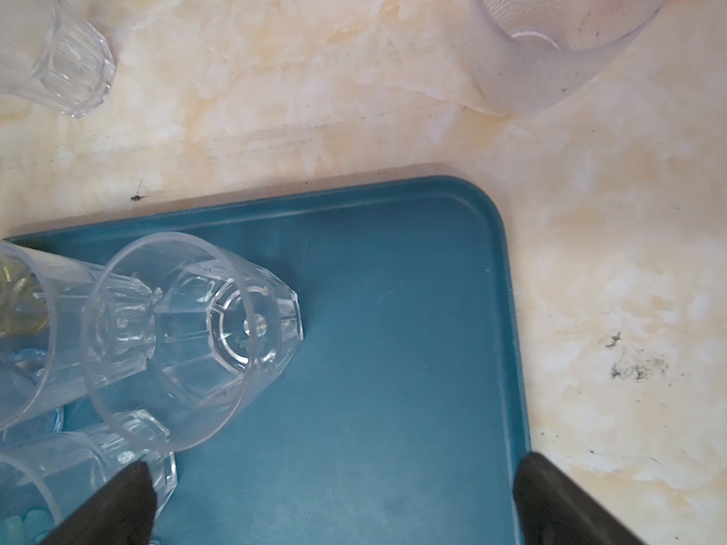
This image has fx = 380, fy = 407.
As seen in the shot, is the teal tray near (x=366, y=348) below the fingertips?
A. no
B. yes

A

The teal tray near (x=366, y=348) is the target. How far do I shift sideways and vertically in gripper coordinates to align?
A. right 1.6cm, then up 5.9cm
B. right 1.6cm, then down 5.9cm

B

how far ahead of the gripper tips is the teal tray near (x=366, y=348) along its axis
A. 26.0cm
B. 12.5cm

B

